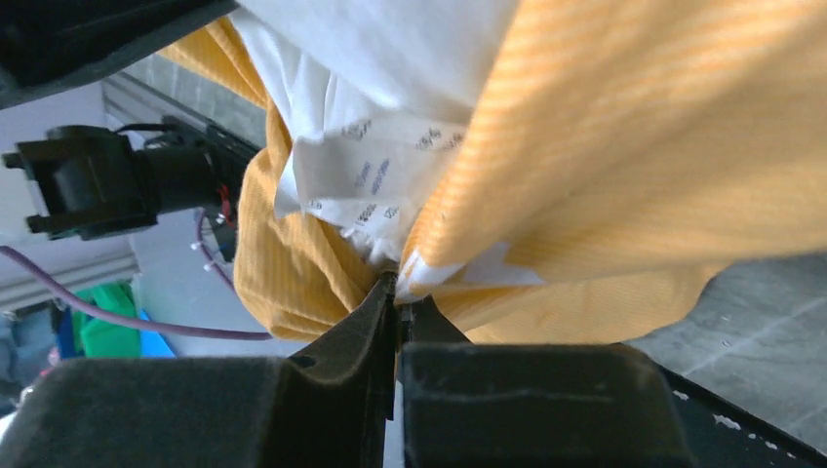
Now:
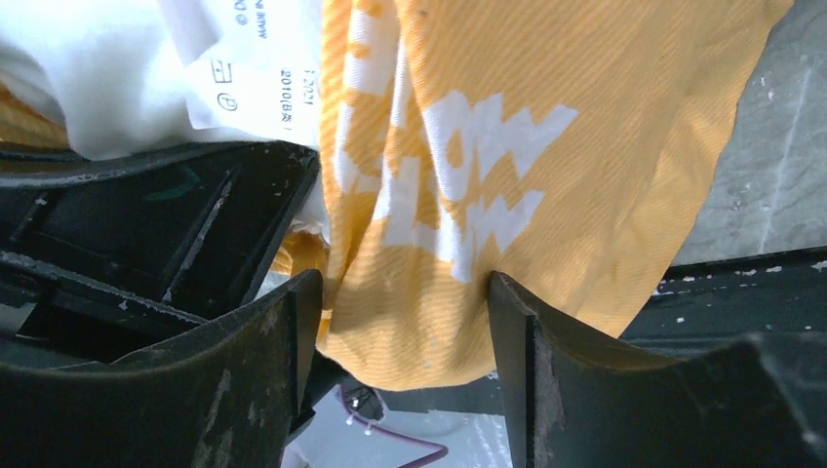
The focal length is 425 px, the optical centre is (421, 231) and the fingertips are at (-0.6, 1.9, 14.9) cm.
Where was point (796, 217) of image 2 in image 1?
[742, 370]
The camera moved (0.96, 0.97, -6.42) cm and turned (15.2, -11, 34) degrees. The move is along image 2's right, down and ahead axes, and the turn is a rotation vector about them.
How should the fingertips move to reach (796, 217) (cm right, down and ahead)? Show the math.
Same point in image 1: (742, 370)
Lens distortion: small
With the camera's turn undone = (742, 370) rotated by (-15.2, 11, -34) degrees = (992, 241)
Disparity in x = 992 - 796 = 196 px
Pixels from centre = 992 - 421 = 571 px
Depth = (focal length * move right - pixels from centre * move ahead) / disparity = (425 * 0.96 - 571 * (-6.42)) / 196 = (408 - (-3665.82)) / 196 = 4073.82 / 196 = 20.8 cm
Right of the camera: about 18.6 cm
Down from the camera: about -0.7 cm
Offset = (right, down, depth) - fingertips = (18.6, -0.7, 20.8) - (-0.6, 1.9, 14.9) = (19.2, -2.6, 5.9) cm
Would the fingertips close on that exact spot? no
